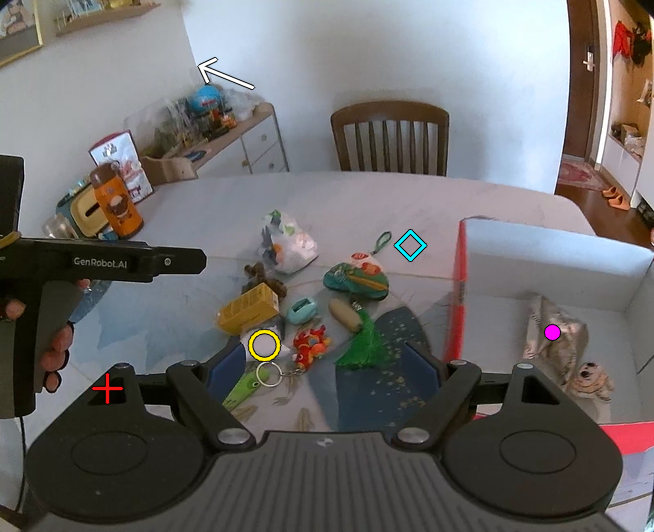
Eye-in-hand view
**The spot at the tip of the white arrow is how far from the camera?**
1.138 m

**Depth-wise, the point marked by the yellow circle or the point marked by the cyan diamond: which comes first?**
the point marked by the yellow circle

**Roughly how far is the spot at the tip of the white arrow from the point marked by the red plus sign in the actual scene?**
1.580 m

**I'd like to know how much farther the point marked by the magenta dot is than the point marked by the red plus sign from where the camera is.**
0.180 m

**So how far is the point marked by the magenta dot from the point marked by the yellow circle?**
0.320 m

